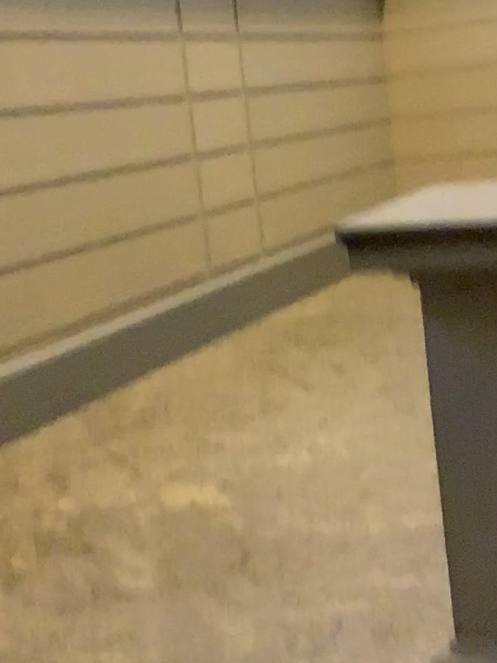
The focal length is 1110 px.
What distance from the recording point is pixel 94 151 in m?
4.83

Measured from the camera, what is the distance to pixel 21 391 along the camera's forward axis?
4354mm

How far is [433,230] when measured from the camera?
1.57m

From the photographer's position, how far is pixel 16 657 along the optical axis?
258 centimetres

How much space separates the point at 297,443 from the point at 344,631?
53.4 inches

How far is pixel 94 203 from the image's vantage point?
190 inches

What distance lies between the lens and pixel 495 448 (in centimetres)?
168

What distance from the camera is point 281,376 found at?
478cm

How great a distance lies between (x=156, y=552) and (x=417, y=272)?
1.66 m

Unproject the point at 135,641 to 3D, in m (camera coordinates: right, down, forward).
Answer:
(-0.25, 0.69, 2.57)

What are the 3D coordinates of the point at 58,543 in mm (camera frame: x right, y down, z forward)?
(-532, 585, 3199)

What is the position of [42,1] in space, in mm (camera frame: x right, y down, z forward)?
(-858, -1368, 4505)

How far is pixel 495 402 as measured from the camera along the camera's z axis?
1663 millimetres

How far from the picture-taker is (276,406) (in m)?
4.29
